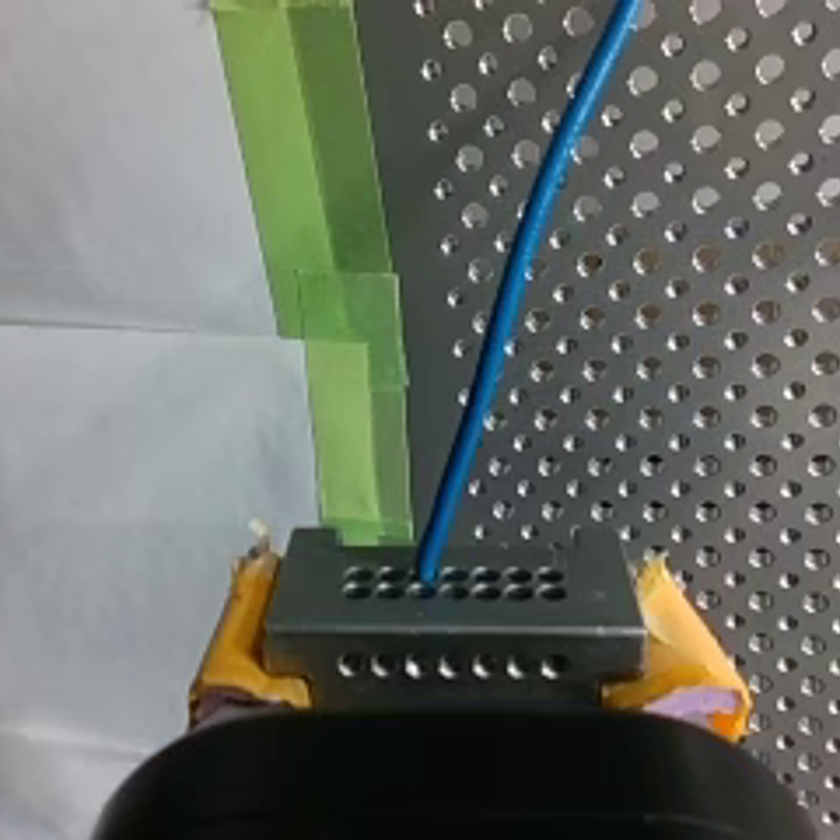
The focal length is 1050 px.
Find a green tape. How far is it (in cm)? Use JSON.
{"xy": [292, 57], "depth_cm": 36.8}
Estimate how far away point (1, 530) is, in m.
0.508
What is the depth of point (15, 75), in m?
0.396
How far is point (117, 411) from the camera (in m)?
0.454
